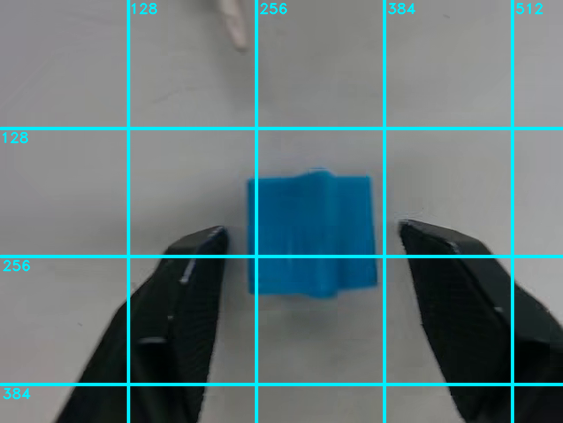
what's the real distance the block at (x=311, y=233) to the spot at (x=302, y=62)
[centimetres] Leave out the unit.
5.5
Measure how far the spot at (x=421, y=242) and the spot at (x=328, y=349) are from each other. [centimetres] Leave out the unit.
3.8
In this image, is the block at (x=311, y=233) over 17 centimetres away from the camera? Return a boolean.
false
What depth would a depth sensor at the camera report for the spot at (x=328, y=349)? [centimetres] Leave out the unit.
9.5
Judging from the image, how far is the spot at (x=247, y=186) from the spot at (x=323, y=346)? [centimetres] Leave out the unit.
4.9
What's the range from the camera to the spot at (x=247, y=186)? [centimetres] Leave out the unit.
10.0
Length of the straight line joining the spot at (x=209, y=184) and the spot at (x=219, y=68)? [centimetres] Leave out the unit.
3.6
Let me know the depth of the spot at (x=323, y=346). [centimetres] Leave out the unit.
9.5
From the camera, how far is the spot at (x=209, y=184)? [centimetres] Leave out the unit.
10.1
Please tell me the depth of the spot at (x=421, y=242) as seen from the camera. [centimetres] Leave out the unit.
8.9
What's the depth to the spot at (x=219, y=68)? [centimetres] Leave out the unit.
10.5
